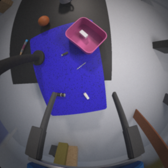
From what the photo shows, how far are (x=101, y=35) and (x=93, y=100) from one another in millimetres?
368

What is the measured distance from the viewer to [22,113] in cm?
131.9

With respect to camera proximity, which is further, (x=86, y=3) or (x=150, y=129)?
(x=150, y=129)

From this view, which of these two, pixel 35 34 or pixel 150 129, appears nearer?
pixel 35 34

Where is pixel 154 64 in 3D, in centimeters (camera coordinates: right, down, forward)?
(136.3, -38.7, 94.0)

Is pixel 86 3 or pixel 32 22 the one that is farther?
pixel 32 22

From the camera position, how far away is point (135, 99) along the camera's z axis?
115.2 centimetres

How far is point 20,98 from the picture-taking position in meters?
1.197

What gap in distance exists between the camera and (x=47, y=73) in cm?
38.6

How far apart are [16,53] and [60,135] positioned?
1905mm

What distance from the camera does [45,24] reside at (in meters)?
0.274

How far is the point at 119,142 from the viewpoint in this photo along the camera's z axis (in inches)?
63.63

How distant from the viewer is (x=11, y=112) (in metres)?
1.372

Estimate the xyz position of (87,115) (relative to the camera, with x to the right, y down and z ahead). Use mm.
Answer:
(70, 570, 1247)

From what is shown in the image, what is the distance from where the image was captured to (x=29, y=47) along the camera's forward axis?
0.340 metres

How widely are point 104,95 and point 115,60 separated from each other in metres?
0.763

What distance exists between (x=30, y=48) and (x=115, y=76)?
1.068 m
